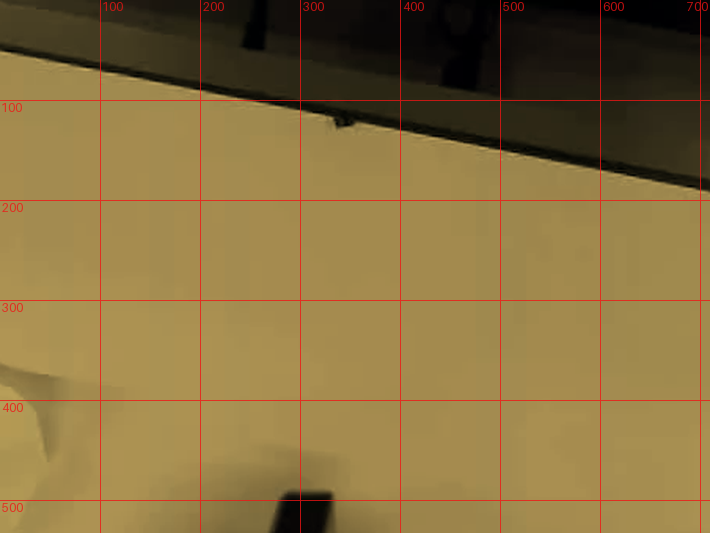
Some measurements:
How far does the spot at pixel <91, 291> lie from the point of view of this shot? approximately 60.2 centimetres
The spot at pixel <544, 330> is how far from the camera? approximately 57.4 centimetres
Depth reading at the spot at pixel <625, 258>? approximately 56.9 centimetres
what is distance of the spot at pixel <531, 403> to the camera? approximately 57.6 centimetres
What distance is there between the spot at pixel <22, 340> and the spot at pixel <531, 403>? approximately 26.4 centimetres
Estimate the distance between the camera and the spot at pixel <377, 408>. approximately 58.6 centimetres
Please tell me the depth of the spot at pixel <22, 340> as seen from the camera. approximately 60.7 centimetres
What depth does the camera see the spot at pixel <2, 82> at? approximately 60.4 centimetres
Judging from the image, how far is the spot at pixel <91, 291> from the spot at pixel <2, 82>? approximately 11.3 centimetres
